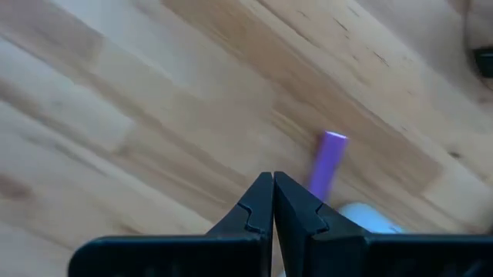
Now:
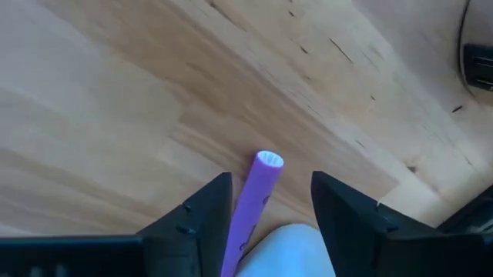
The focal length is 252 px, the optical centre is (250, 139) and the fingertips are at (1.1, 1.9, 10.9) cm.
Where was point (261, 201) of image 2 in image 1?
[330, 173]
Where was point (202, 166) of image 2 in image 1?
[286, 144]
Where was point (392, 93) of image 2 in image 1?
[424, 88]
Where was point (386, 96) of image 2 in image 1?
[419, 90]
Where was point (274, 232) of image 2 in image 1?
[341, 208]
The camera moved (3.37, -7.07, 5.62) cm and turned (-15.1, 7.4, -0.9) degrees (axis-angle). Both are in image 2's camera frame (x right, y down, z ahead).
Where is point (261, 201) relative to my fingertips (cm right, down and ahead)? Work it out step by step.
Match in image 1: (330, 173)
Lens distortion: small
With the camera's turn undone = (330, 173) rotated by (15.1, -7.4, 0.9) degrees = (295, 107)
Disparity in y = 107 - 201 = -94 px
Pixels from centre = 107 - 139 = -32 px
Depth = (focal length * move down - pixels from centre * move ahead) / disparity = (252 * (-7.07) - (-32) * 5.62) / (-94) = (-1781.64 - (-179.84)) / (-94) = -1601.8 / (-94) = 17.0 cm
Right of the camera = (x - centre x) * depth / focal length = (261 - 250) * 17.0 / 252 = 0.7 cm
Down from the camera = (y - centre y) * depth / focal length = (201 - 139) * 17.0 / 252 = 4.2 cm
From the fingertips = (right, down, depth) - fingertips = (0.7, 4.2, 17.0) - (1.1, 1.9, 10.9) = (-0.4, 2.3, 6.1) cm
Between the fingers? no
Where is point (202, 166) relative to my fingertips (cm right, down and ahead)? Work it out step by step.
Match in image 1: (286, 144)
Lens distortion: small
With the camera's turn undone = (286, 144) rotated by (15.1, -7.4, 0.9) degrees = (254, 77)
Disparity in y = 77 - 166 = -89 px
Pixels from centre = 77 - 139 = -62 px
Depth = (focal length * move down - pixels from centre * move ahead) / disparity = (252 * (-7.07) - (-62) * 5.62) / (-89) = (-1781.64 - (-348.44)) / (-89) = -1433.2 / (-89) = 16.1 cm
Right of the camera = (x - centre x) * depth / focal length = (202 - 250) * 16.1 / 252 = -3.1 cm
Down from the camera = (y - centre y) * depth / focal length = (166 - 139) * 16.1 / 252 = 1.7 cm
From the fingertips = (right, down, depth) - fingertips = (-3.1, 1.7, 16.1) - (1.1, 1.9, 10.9) = (-4.2, -0.2, 5.2) cm
Between the fingers? no
